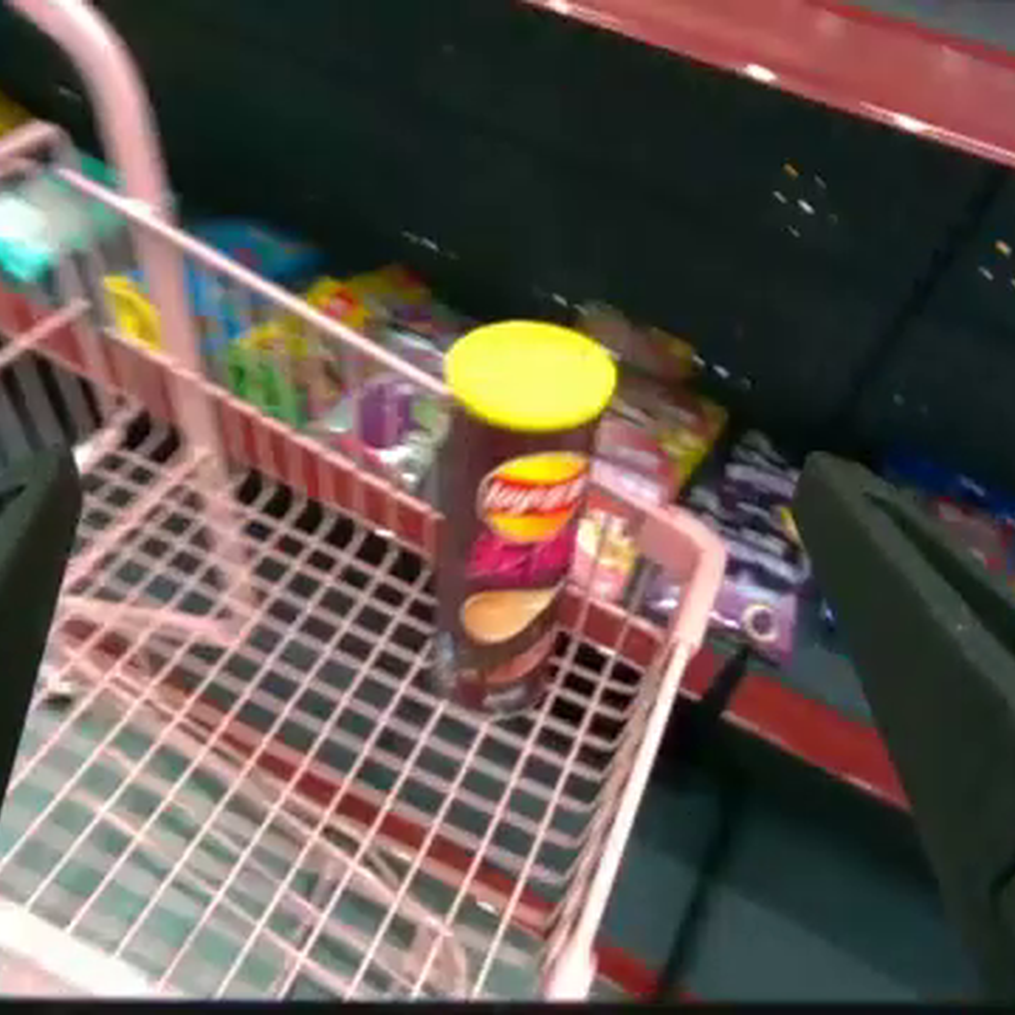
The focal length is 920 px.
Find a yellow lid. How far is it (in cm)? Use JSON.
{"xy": [528, 370], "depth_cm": 38.3}
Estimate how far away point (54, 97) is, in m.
1.03
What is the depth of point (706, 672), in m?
0.69
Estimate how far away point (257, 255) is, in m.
0.91
